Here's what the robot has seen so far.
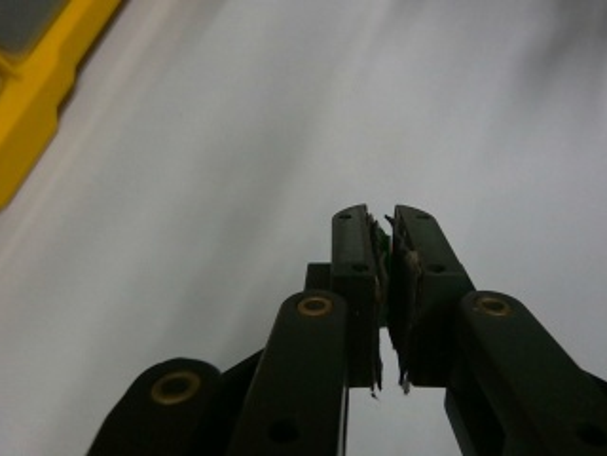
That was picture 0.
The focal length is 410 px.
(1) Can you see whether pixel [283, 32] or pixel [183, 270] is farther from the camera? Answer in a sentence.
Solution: Of pixel [283, 32] and pixel [183, 270], the camera is farther from pixel [283, 32].
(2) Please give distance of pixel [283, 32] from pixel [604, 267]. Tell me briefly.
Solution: From pixel [283, 32] to pixel [604, 267] it is 211 millimeters.
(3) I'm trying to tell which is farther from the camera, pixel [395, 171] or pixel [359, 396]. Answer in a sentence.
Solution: When pixel [395, 171] and pixel [359, 396] are compared by camera distance, the farther is pixel [395, 171].
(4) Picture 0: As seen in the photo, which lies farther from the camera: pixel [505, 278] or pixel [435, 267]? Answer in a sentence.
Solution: In terms of distance to the camera, between pixel [505, 278] and pixel [435, 267] the larger belongs to pixel [505, 278].
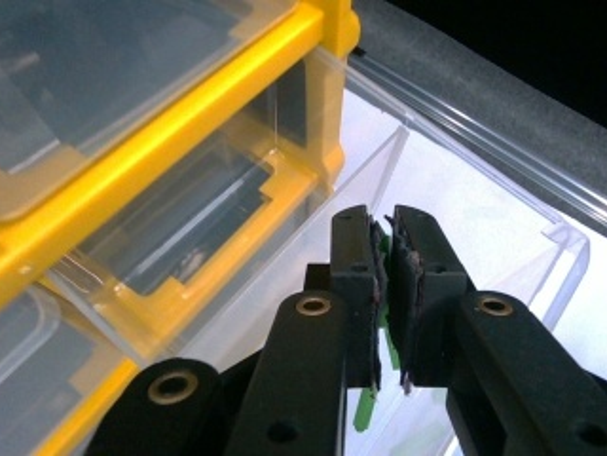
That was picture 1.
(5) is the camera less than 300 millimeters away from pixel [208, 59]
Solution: yes
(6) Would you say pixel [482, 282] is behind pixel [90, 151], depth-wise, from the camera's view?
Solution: yes
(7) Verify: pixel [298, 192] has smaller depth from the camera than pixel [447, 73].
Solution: yes
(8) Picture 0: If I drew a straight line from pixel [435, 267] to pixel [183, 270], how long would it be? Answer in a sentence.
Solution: Measured in 3D, the distance from pixel [435, 267] to pixel [183, 270] is 149 millimeters.
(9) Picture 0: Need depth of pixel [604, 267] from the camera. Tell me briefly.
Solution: The scene depth at pixel [604, 267] is 185 millimeters.
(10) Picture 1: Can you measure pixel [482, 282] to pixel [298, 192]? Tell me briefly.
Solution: As the crow flies, pixel [482, 282] to pixel [298, 192] is 185 millimeters.
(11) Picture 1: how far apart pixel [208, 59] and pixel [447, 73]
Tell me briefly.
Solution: The distance separating pixel [208, 59] and pixel [447, 73] is roughly 1261 millimeters.
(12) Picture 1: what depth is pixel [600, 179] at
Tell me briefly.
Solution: Pixel [600, 179] appears at a camera distance of 1070 millimeters.
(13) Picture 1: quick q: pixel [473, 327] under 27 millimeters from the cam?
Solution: no
